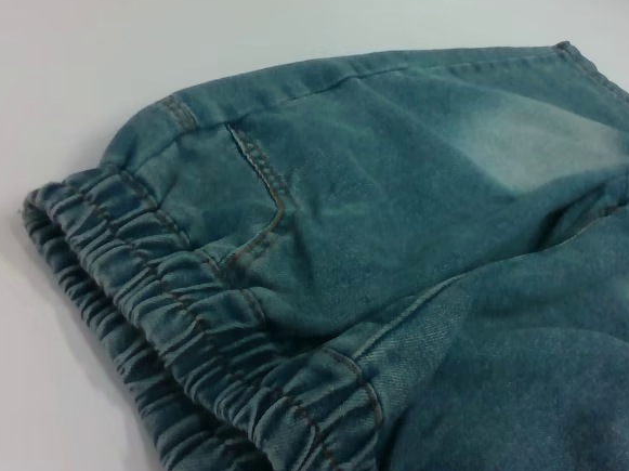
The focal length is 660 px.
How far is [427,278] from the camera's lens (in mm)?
294

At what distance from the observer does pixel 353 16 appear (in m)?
0.49

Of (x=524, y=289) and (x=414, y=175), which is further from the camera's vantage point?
(x=414, y=175)

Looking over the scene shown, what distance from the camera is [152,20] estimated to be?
0.39 m

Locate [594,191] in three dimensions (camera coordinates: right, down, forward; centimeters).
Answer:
(15.5, -2.5, 37.4)

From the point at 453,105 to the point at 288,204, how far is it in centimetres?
17.4

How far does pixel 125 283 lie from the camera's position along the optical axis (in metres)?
0.24

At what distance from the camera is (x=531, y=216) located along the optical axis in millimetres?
345

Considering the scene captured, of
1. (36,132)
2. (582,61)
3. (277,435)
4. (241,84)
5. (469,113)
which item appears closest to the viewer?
(277,435)

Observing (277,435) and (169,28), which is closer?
(277,435)

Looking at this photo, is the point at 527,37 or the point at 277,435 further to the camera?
the point at 527,37

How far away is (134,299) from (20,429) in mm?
55

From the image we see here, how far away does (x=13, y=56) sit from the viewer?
1.049ft

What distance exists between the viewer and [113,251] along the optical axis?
0.794 ft

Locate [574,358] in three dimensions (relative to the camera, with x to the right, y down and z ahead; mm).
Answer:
(106, 51, 276)

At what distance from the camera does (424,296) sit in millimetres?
278

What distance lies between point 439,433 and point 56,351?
13.7 cm

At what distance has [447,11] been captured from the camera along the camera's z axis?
22.09 inches

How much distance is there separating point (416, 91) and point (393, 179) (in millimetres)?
99

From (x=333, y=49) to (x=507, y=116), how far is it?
0.12 metres

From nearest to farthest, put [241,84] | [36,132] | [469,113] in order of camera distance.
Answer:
1. [36,132]
2. [241,84]
3. [469,113]

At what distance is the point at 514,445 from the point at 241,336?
107mm

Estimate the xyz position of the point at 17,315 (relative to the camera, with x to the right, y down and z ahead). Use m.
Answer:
(-0.102, 0.028, 0.226)
